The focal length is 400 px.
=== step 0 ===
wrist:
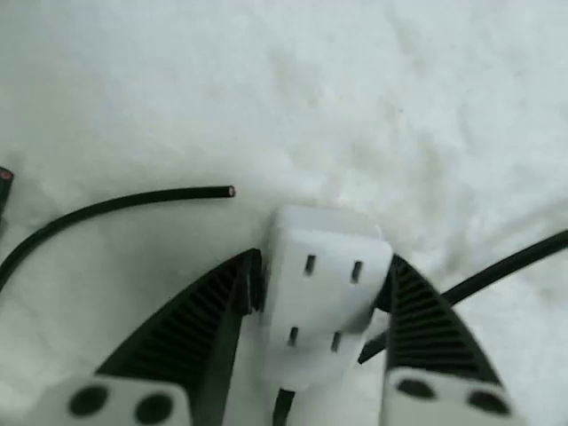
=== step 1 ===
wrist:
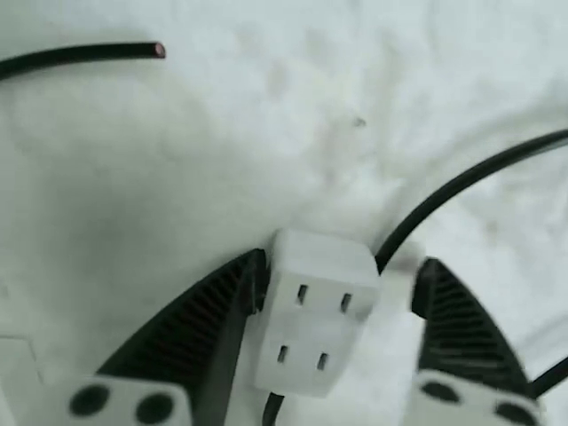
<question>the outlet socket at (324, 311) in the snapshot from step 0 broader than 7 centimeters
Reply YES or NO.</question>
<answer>NO</answer>
